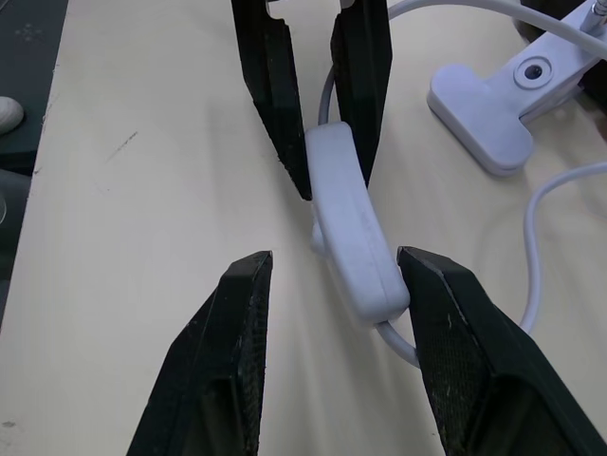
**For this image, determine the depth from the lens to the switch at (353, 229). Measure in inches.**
approx. 3.6 in

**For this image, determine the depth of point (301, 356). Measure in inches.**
approx. 6.3 in

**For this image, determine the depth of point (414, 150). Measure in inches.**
approx. 8.3 in

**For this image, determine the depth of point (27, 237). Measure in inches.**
approx. 6.7 in

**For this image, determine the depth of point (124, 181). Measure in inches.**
approx. 7.3 in

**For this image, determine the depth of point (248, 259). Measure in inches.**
approx. 3.8 in

